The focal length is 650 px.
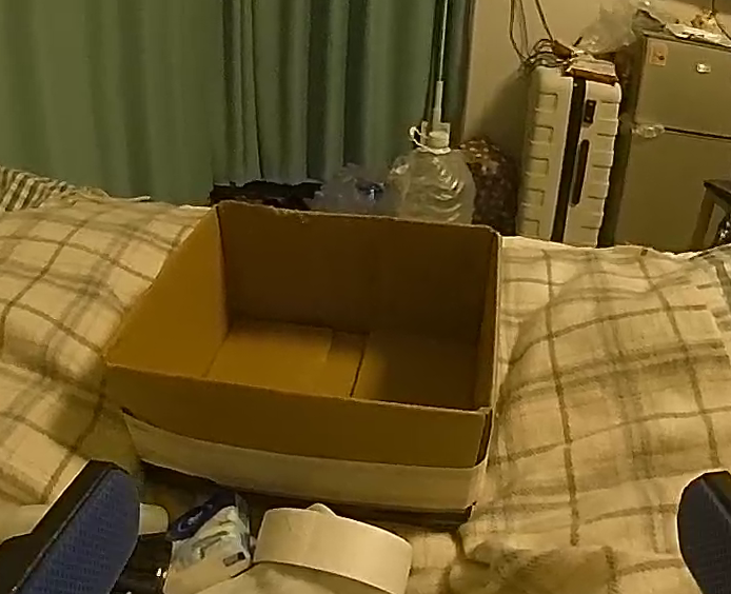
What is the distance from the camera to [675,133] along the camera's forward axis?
1.872 m

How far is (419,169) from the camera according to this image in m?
1.825

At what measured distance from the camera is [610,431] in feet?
1.323

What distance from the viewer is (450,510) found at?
37.2 cm

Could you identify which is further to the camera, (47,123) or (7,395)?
(47,123)

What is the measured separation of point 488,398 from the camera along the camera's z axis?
1.136 ft

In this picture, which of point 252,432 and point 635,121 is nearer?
point 252,432

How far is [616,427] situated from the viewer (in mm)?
403

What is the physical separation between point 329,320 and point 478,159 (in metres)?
1.693

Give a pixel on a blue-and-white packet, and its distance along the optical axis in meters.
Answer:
(208, 530), 0.335 meters

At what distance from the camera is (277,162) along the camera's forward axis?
100.94 inches

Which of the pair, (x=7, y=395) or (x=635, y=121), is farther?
(x=635, y=121)

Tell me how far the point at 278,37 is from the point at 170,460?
2241mm

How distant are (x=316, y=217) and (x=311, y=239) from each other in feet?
0.062

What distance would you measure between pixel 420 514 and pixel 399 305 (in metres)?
0.183

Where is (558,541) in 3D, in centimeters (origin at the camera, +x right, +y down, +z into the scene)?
(10.1, 13.1, 31.9)

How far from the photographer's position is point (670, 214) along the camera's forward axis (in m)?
1.992

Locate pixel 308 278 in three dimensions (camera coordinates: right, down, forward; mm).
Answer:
(-45, -14, 511)

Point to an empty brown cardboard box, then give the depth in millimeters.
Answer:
[329, 345], 518 millimeters
